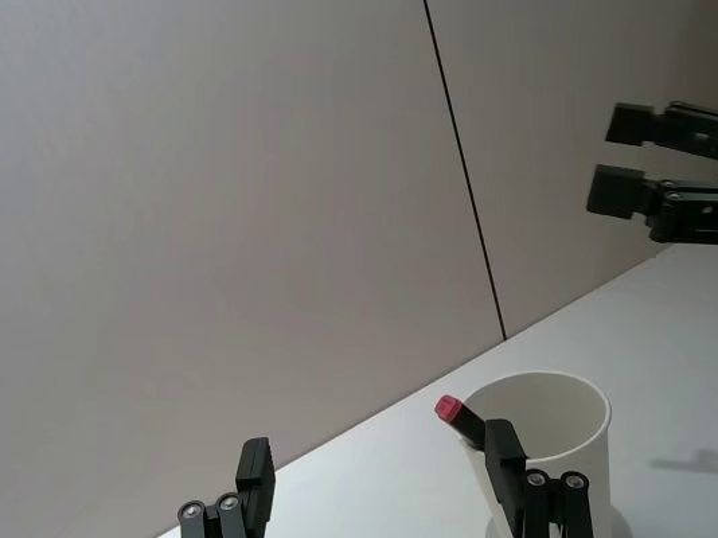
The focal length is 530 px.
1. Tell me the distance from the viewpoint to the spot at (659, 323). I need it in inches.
21.9
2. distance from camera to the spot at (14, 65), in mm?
369
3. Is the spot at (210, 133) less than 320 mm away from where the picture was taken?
No.
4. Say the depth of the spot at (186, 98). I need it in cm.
42.5
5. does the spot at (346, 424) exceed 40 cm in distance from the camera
Yes.
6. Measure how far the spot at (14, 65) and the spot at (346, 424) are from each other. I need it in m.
0.416
